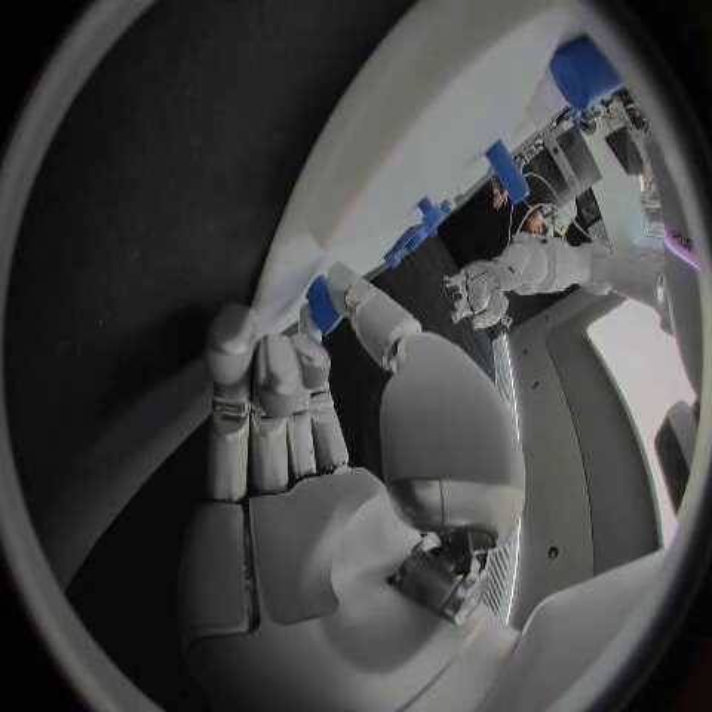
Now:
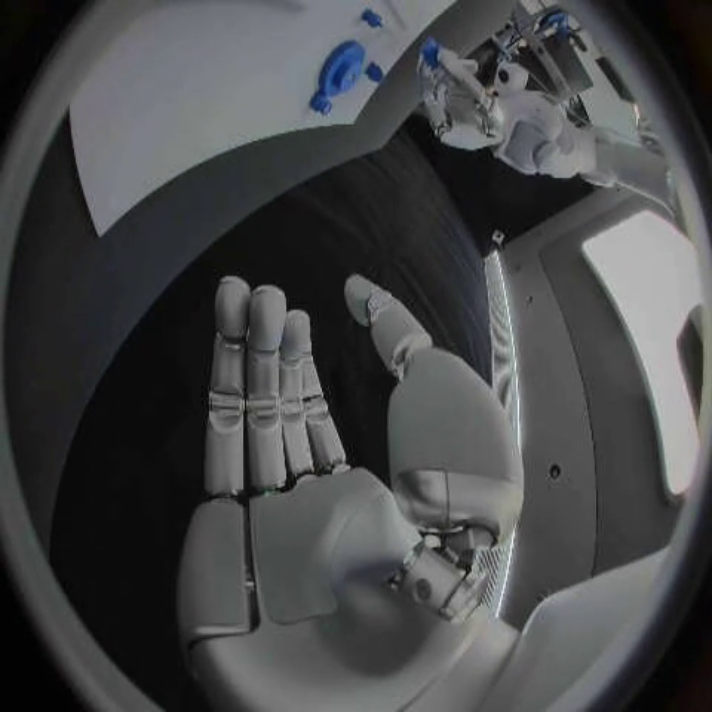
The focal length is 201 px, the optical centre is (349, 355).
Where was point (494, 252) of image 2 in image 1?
[503, 336]
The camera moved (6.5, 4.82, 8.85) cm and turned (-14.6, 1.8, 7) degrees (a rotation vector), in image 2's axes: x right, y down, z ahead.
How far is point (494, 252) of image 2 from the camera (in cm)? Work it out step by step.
Same point in image 1: (503, 336)
Lens distortion: too large to triangulate
Estimated depth ~ 247.5 cm
